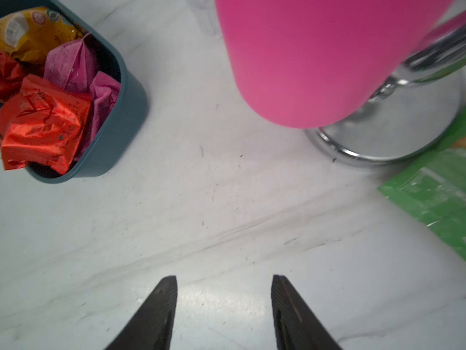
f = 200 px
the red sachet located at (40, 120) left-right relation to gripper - left
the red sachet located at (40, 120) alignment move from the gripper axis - 195 mm to the left and 44 mm up
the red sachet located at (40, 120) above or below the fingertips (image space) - above
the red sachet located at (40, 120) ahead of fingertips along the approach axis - 141 mm
